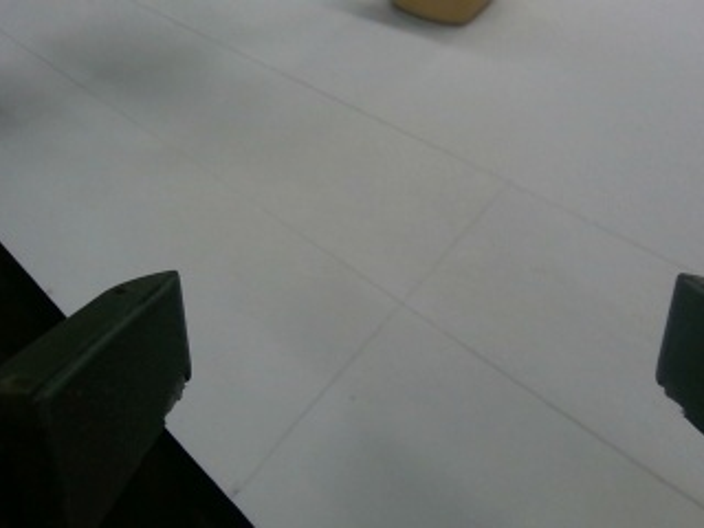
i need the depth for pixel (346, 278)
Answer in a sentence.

The depth is 9.3 in.

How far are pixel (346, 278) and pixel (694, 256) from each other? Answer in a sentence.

It's about 6.5 in.

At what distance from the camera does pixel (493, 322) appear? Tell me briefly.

Looks like 8.3 in.

